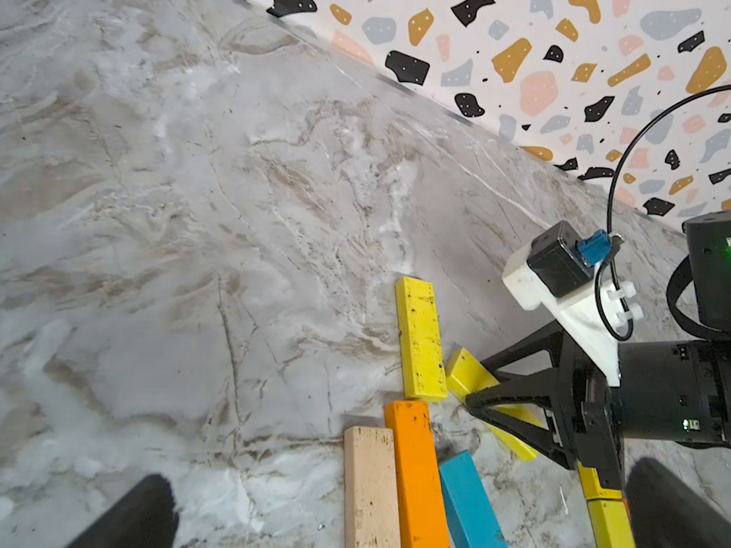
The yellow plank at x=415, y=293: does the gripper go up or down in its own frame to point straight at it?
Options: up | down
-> down
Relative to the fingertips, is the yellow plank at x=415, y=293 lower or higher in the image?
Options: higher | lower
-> higher
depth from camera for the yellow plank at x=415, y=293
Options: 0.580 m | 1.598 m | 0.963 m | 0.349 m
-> 0.349 m
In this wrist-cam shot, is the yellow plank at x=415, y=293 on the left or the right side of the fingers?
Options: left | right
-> right
